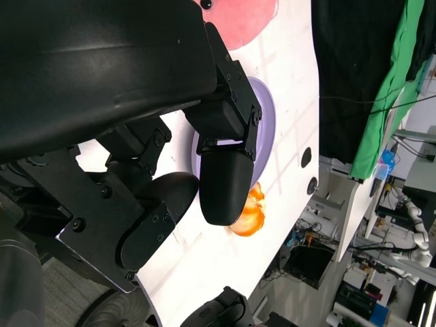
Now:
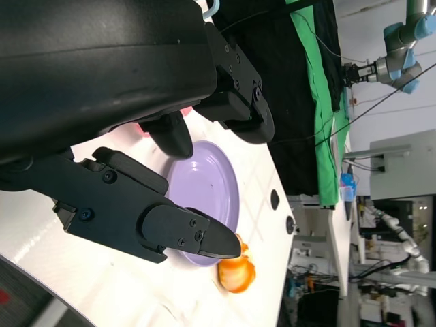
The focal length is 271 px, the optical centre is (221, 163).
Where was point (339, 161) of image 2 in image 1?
[388, 136]
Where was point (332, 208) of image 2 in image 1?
[361, 181]
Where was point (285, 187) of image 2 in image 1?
[320, 147]
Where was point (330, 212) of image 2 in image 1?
[356, 185]
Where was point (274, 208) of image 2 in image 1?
[303, 166]
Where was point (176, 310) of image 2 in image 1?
[180, 235]
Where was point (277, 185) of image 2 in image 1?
[314, 144]
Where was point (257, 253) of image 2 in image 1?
[271, 204]
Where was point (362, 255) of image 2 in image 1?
[368, 230]
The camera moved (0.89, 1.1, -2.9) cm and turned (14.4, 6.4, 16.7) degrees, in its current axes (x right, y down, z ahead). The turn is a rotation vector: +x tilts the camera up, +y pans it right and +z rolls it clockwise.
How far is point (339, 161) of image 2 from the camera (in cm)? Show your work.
In image 1: (388, 136)
Lens distortion: small
Without the rotation = (388, 136) rotated by (-14.4, -6.4, -16.7) degrees = (343, 164)
Disparity in x = 343 - 339 = 4 px, too small to triangulate
Estimated depth ≈ 130.8 cm
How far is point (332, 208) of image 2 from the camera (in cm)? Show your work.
In image 1: (361, 181)
Lens distortion: small
Without the rotation = (361, 181) rotated by (-14.4, -6.4, -16.7) degrees = (337, 211)
Disparity in x = 337 - 332 = 5 px, too small to triangulate
Estimated depth ≈ 114.4 cm
